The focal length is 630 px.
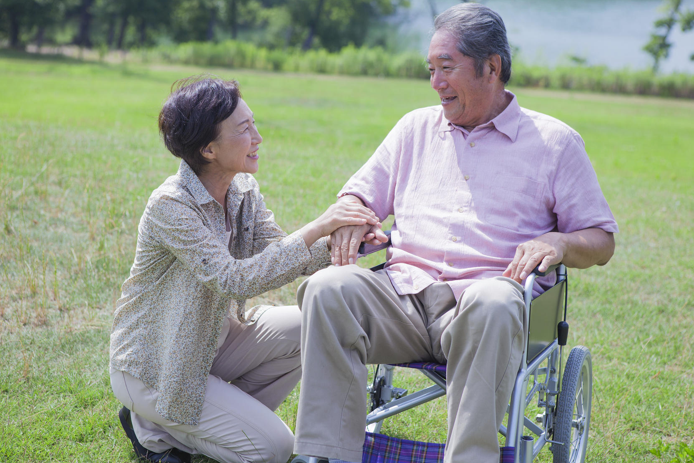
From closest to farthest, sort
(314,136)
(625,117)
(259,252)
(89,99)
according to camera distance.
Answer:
1. (259,252)
2. (314,136)
3. (89,99)
4. (625,117)

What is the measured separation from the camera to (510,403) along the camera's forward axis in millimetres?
1930

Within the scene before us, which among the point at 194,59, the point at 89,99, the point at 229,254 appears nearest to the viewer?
the point at 229,254

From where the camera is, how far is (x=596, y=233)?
91.2 inches

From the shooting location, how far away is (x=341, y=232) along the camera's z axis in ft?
7.66

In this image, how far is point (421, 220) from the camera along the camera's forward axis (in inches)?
97.5

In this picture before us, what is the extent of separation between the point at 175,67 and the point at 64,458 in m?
26.3

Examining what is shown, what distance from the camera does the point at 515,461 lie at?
1838 mm

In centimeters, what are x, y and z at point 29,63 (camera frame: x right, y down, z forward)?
(-1126, -594, 2228)

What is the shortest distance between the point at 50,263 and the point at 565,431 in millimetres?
3375

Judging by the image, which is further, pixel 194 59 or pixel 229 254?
pixel 194 59

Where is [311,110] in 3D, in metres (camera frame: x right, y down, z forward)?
(-0.80, -2.74, 14.27)

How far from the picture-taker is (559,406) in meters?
2.26

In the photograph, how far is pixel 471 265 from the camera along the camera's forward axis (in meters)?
2.36

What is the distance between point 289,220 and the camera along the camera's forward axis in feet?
17.3

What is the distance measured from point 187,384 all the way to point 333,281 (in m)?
0.64

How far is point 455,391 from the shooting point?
6.16 feet

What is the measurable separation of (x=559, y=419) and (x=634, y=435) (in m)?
0.81

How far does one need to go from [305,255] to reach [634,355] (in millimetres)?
2418

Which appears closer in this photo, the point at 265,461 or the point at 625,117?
the point at 265,461

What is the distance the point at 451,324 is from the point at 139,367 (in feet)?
3.59

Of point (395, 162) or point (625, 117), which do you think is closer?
point (395, 162)

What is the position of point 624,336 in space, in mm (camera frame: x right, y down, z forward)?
(1728, 652, 3925)
